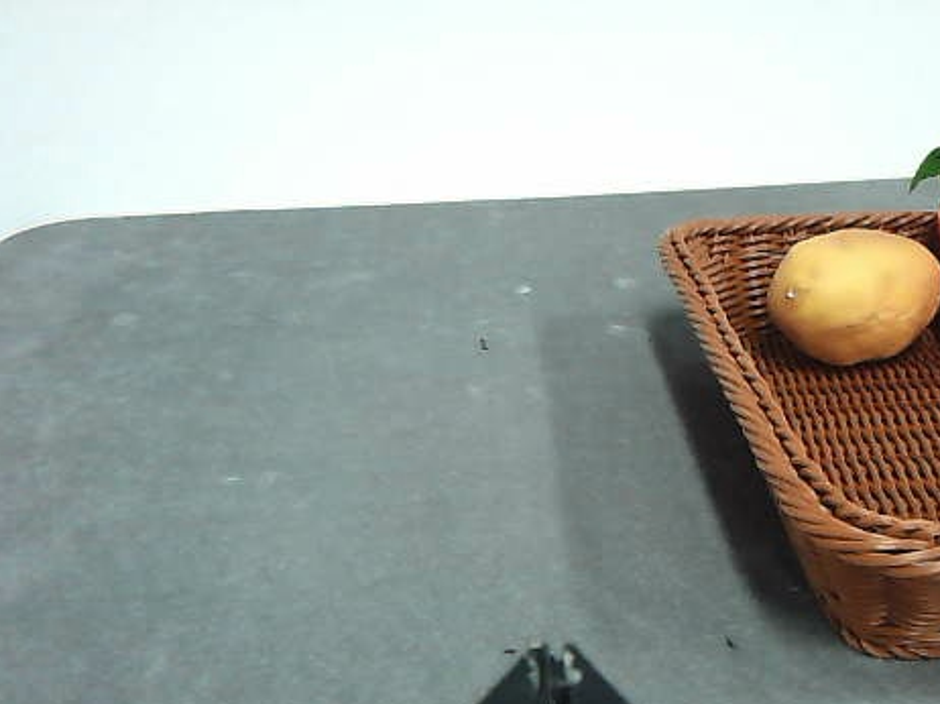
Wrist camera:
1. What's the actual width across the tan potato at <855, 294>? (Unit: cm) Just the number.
7.7
